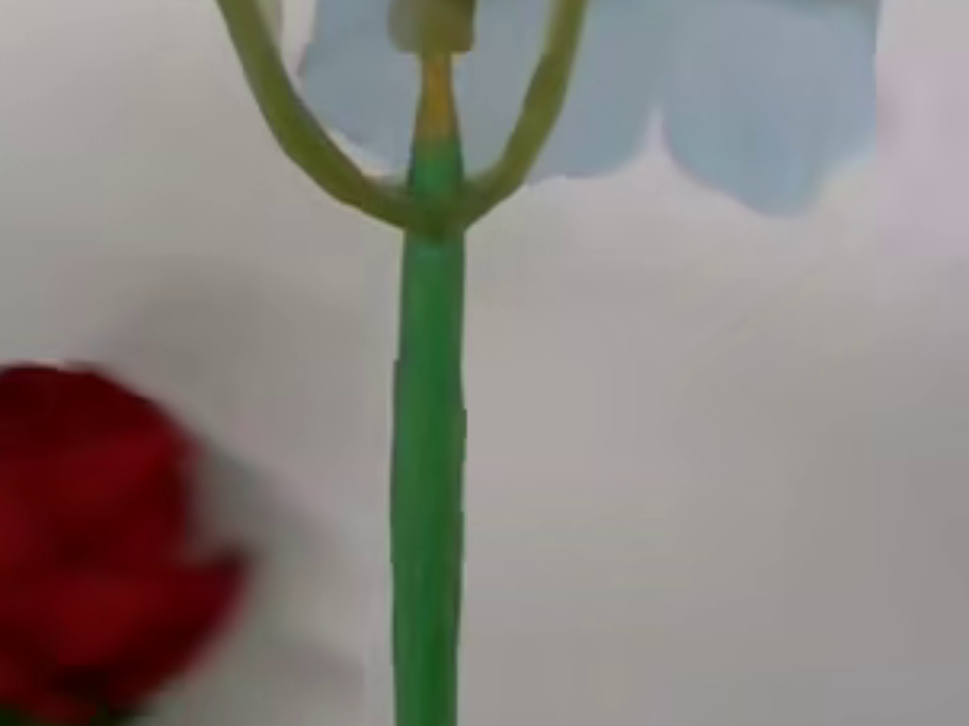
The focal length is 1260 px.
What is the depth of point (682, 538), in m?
0.246
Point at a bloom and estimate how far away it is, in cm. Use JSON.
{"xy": [46, 545], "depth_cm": 23.2}
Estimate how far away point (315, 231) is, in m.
0.284
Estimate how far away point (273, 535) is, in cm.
27.9
